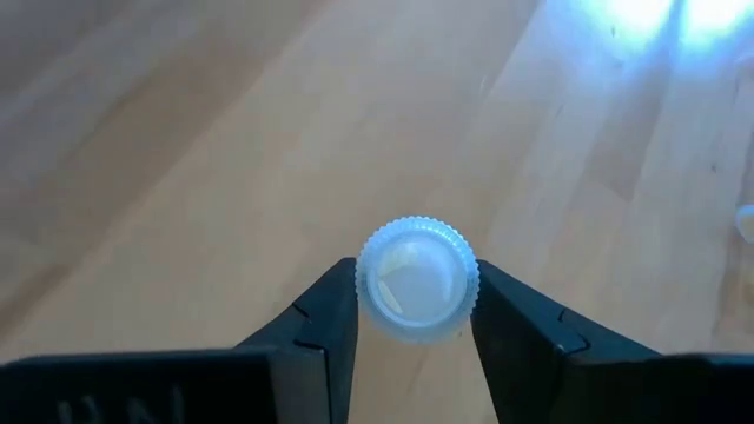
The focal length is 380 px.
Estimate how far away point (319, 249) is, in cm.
23.4
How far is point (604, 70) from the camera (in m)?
0.340
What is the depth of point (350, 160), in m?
0.256
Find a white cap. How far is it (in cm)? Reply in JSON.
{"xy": [417, 270], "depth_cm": 9.5}
